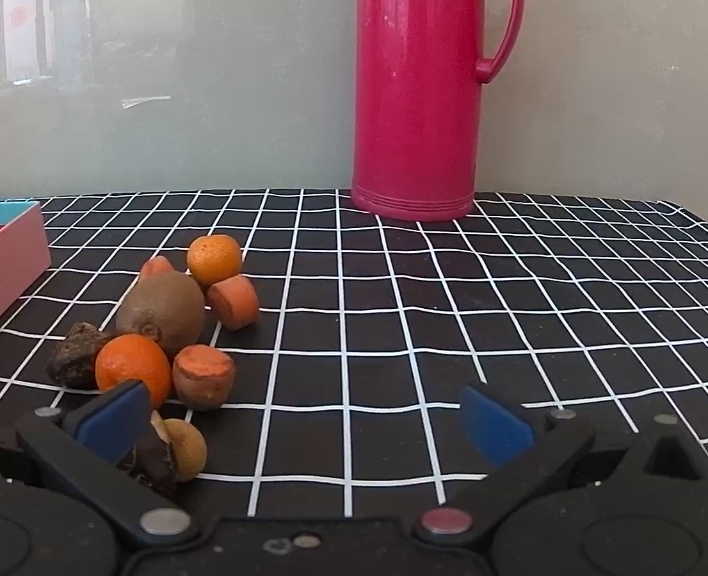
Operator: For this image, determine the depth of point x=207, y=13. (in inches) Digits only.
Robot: 18.4
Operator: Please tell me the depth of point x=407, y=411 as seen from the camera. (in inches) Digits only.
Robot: 9.2
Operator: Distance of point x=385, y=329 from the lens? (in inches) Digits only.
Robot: 11.8
